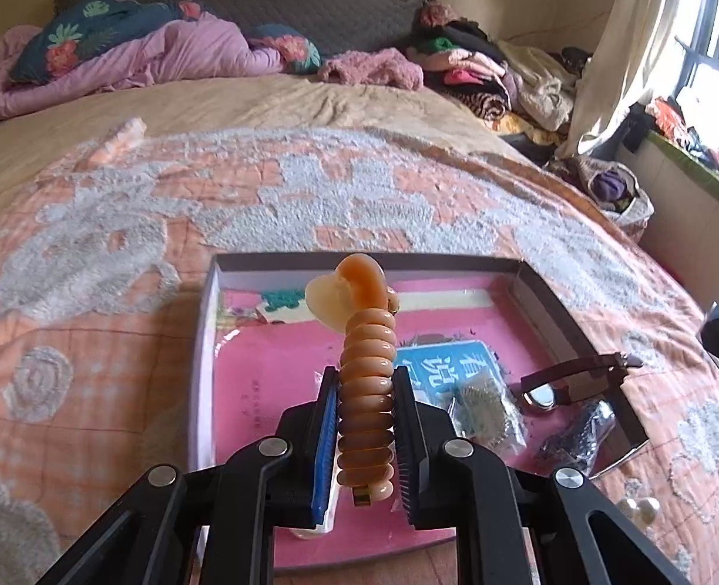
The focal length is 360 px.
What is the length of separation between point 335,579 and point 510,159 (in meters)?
0.786

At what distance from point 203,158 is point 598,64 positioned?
182.8cm

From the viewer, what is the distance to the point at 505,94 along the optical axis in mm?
1381

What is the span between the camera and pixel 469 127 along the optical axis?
0.932 m

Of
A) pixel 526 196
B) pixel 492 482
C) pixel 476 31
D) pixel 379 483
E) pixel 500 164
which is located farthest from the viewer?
pixel 476 31

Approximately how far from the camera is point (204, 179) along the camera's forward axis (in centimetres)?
43.8

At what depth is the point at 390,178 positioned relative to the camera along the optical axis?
1.760 ft

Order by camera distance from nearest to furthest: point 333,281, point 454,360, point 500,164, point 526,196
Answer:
point 333,281, point 454,360, point 526,196, point 500,164

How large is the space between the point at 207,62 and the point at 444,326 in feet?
4.157

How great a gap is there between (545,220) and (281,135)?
0.489 m

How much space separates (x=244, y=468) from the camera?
6.8 cm

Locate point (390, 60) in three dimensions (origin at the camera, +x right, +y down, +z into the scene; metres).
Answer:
(0.124, -0.951, 1.268)

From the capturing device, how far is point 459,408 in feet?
0.770

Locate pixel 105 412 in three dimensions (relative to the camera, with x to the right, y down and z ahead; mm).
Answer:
(-167, 79, 186)

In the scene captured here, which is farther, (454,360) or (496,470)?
(454,360)

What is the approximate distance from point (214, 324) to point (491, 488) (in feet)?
0.775

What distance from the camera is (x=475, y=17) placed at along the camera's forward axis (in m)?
1.694

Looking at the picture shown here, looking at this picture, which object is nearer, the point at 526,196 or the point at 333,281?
the point at 333,281

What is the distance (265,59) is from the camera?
1.122 meters

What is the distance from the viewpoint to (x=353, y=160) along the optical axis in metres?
0.568

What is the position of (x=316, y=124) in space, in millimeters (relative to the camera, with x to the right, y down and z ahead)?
(-90, -351, 700)

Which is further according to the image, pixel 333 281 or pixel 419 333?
pixel 419 333

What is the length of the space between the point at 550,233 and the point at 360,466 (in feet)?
1.723
